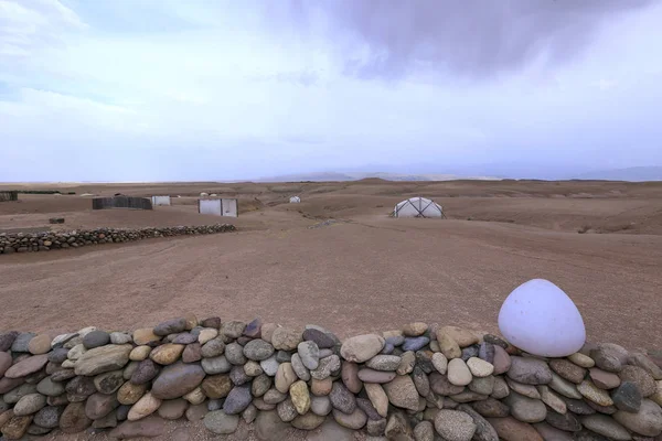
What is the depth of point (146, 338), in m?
3.471
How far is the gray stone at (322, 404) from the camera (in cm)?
307.4
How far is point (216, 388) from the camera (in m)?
3.262
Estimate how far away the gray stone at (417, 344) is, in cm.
336.3
